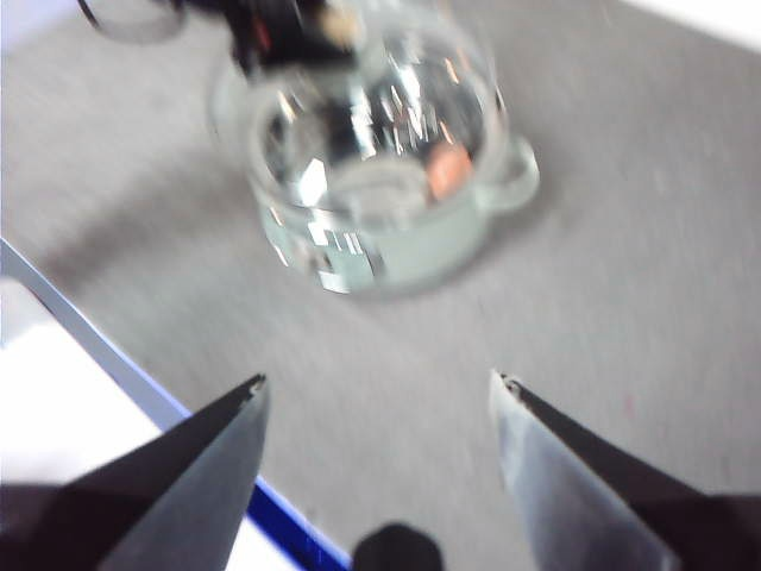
Straight-line distance, gripper fingertips to the egg at pixel <448, 171>?
Answer:
approx. 420 millimetres
